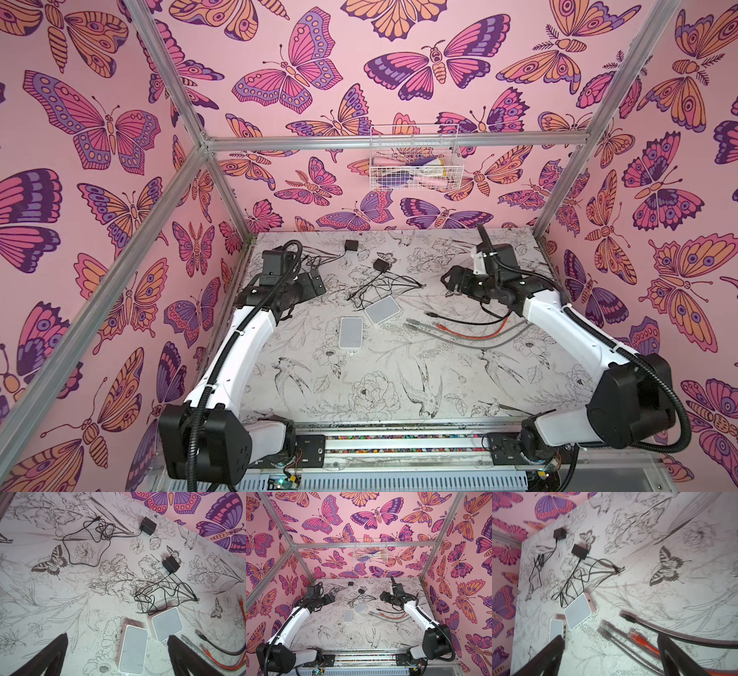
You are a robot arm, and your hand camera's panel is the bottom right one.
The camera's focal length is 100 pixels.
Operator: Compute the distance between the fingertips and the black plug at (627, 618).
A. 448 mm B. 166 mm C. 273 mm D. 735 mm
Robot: B
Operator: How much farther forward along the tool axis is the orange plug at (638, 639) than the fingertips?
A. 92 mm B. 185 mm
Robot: A
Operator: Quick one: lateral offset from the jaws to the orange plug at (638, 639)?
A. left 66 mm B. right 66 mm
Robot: B
